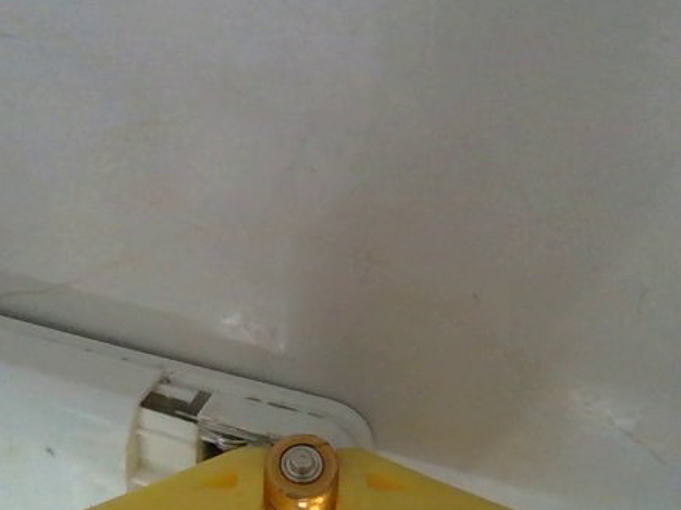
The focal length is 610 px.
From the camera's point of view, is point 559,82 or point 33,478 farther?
point 33,478

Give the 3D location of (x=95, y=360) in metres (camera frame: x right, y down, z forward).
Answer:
(-0.041, 0.018, 0.100)

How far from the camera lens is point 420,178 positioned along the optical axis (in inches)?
3.24

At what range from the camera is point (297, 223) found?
89 millimetres

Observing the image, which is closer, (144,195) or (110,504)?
(110,504)

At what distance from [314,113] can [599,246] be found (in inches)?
1.61

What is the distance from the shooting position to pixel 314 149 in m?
0.084

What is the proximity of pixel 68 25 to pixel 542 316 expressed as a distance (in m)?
0.080

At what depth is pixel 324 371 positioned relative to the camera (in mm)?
97

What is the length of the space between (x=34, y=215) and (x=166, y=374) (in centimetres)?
3.6

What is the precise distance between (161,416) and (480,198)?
0.057 meters

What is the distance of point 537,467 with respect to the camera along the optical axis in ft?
0.308

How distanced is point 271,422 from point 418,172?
0.144ft

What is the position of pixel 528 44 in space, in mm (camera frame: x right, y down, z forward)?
(22, -25, 73)

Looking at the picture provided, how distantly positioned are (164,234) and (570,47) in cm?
6.3

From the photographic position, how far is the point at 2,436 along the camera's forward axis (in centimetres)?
9.8

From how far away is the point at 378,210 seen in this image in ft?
0.280

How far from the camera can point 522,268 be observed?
83 mm

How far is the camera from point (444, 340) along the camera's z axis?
0.090 metres

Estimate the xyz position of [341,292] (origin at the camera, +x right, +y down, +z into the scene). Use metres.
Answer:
(0.000, 0.006, 0.092)

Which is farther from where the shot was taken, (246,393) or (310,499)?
(246,393)
